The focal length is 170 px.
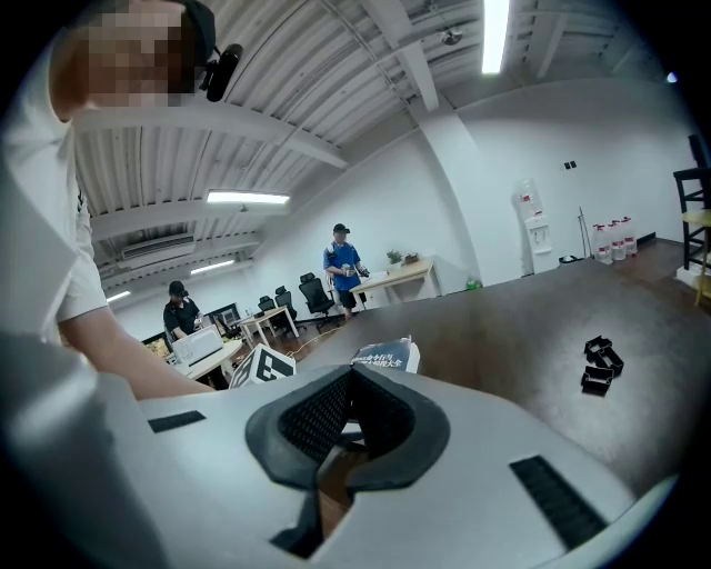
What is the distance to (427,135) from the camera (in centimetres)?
170.1

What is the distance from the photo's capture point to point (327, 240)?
3331 millimetres

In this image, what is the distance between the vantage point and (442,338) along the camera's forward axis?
0.436 metres

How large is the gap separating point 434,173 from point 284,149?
7.221ft

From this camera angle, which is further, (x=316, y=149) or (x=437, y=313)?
(x=316, y=149)

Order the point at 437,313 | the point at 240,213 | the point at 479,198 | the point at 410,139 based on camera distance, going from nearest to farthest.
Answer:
the point at 437,313
the point at 479,198
the point at 410,139
the point at 240,213

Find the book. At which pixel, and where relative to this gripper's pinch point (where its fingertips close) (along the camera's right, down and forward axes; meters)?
(383, 357), offset (0.081, 0.130, 0.269)

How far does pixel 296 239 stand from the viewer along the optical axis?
12.429ft

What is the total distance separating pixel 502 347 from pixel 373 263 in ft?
8.881

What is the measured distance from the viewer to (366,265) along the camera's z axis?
3041mm

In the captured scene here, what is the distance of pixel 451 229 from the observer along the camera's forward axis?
2135 millimetres

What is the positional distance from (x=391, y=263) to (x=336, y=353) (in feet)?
6.315

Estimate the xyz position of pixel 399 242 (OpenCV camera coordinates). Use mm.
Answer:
(750, -612, 2602)

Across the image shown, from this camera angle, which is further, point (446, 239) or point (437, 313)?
point (446, 239)

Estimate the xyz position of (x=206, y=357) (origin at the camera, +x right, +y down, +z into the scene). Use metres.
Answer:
(-1.352, 0.706, 1.169)

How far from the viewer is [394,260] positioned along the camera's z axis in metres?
2.310

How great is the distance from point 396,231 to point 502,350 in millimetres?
2507

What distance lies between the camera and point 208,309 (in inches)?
161.75
